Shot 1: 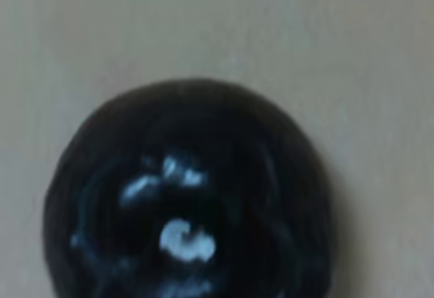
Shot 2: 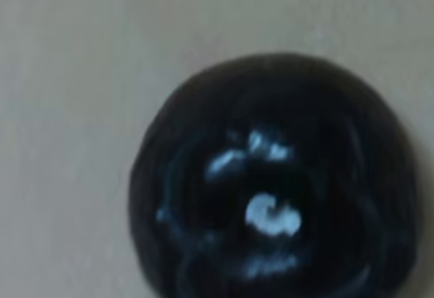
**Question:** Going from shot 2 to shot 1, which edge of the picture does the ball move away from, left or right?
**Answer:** right

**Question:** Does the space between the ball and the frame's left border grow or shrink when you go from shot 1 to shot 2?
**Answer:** grow

